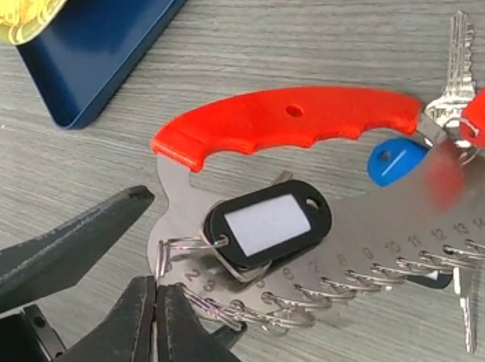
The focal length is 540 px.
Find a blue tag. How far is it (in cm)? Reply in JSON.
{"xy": [396, 157], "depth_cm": 21.7}
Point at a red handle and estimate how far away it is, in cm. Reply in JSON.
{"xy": [249, 122], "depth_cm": 19.0}
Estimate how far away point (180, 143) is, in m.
0.184
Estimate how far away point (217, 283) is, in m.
0.155
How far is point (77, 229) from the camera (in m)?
0.204
